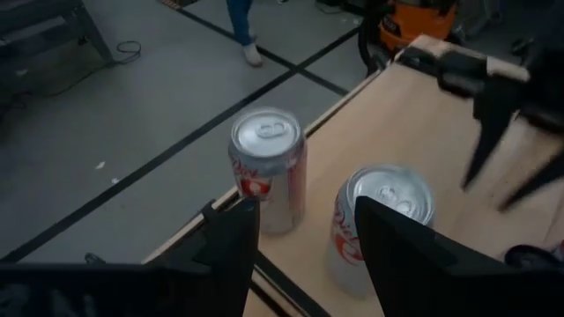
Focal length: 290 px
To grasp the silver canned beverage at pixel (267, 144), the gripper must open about 5.9 centimetres.
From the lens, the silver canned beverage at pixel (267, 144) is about 21.3 centimetres away.
